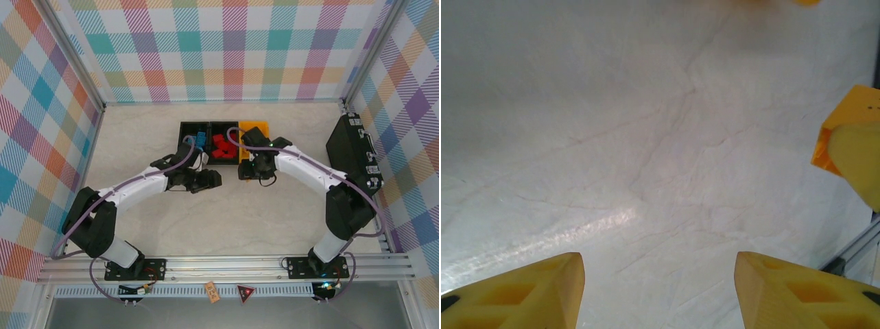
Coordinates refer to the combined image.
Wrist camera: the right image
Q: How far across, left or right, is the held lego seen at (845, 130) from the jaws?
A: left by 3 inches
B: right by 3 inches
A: B: right by 3 inches
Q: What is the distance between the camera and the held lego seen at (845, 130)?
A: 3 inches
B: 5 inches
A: B: 5 inches
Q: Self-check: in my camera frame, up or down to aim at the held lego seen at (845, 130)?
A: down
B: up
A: B: up
